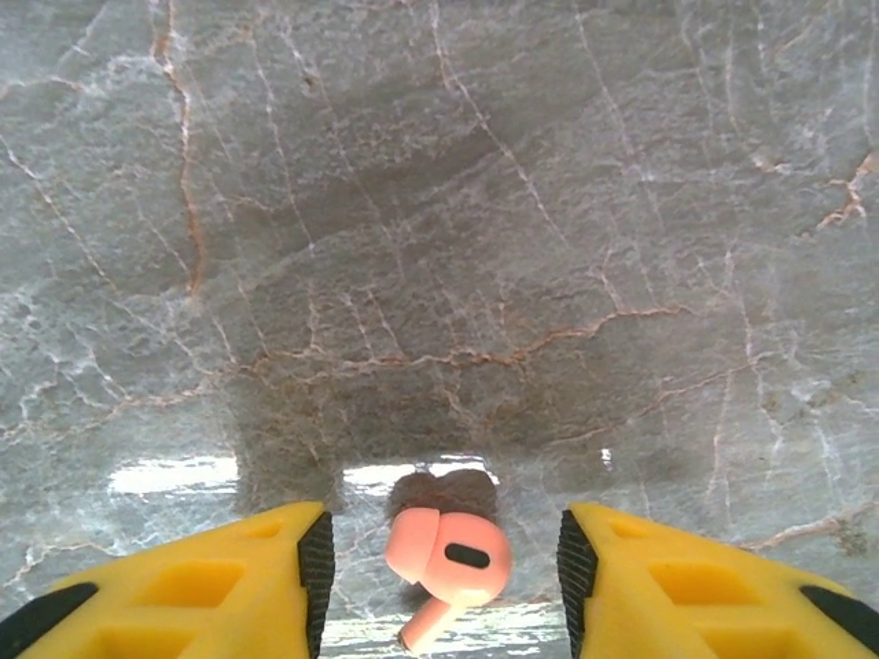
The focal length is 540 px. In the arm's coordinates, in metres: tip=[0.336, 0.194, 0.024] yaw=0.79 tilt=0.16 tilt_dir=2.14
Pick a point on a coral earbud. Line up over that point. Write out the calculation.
Coral earbud: at (456, 555)
Spot straight below the gripper: (447, 526)
Error right in the image ≈ 0.001 m
Error up in the image ≈ -0.003 m
Image right, in the arm's axes = (cos(yaw), sin(yaw)) = (cos(0.79), sin(0.79)) = (0.704, 0.710)
Image up, in the arm's axes = (-sin(yaw), cos(yaw)) = (-0.710, 0.704)
Move = error right * image right + error up * image up = 0.001 * (0.704, 0.710) + (-0.003) * (-0.710, 0.704) = (0.003, -0.001) m
Goal = tip + move = (0.336, 0.194) + (0.003, -0.001) = (0.339, 0.193) m
Distance to move = sqrt(0.003^2 + (-0.001)^2) = 0.003 m
Lined up already (within 0.02 m)? 0.003 < 0.02, so yes
